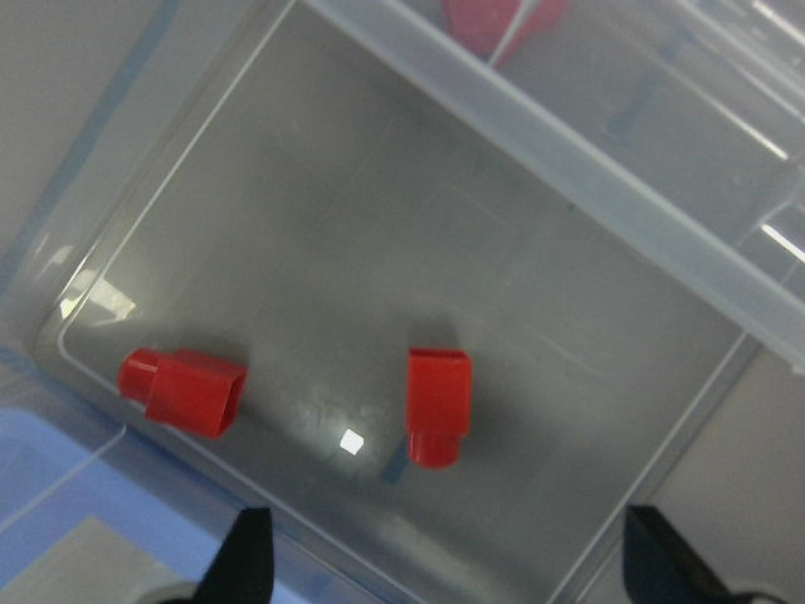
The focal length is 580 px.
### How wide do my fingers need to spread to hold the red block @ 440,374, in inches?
For the red block @ 440,374, the width is 1.2 in.

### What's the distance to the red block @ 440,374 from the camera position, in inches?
From where the picture was taken, the red block @ 440,374 is about 11.3 in away.

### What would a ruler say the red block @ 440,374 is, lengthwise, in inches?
From one end to the other, the red block @ 440,374 is roughly 2.3 in.

